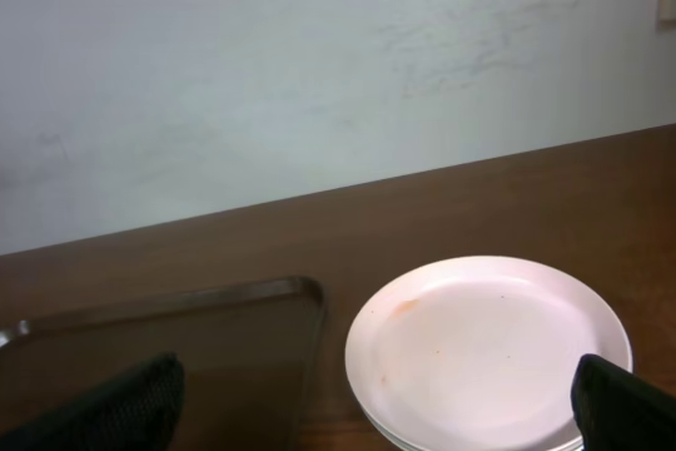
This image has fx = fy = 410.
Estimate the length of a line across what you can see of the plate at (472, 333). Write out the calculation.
Physical size ≈ 18.9 cm
Edges: (346, 353), (631, 353)
Size in pixels = 631 - 346 = 285 px
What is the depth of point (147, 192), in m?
0.659
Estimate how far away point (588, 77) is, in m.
0.544
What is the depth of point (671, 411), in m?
0.066
